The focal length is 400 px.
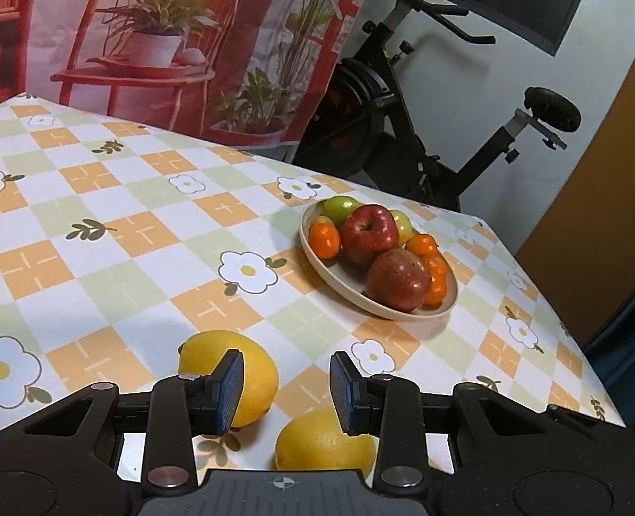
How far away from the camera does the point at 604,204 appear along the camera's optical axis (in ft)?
2.504

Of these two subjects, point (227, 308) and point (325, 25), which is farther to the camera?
point (325, 25)

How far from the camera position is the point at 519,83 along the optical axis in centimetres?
127.4

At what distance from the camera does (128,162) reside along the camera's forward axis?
16.70 inches

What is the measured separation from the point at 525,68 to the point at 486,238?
1017 millimetres

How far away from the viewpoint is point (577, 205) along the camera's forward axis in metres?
0.811

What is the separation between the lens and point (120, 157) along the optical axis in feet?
1.391

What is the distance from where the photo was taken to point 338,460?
0.194 metres

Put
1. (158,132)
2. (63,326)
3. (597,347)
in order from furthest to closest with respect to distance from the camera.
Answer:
(597,347)
(158,132)
(63,326)

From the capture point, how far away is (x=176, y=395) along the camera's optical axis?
90mm

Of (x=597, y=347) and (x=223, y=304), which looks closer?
(x=223, y=304)

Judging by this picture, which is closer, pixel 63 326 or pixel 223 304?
pixel 63 326

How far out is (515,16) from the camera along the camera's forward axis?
1.273m

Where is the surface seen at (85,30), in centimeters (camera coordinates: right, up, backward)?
(-47.0, 48.1, -62.3)

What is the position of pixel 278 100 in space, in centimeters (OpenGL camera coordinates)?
(-12.1, 52.3, -124.0)

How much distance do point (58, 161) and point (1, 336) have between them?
250 mm

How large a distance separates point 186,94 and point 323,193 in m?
0.638

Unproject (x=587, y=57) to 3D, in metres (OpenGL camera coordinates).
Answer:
(1.017, 0.739, -1.075)

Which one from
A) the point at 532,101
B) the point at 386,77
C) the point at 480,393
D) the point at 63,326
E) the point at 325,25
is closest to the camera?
the point at 480,393

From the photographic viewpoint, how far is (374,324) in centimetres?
37.4

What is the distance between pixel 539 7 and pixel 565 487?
1.790m

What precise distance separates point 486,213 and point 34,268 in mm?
1561

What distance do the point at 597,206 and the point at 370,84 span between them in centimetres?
89.4
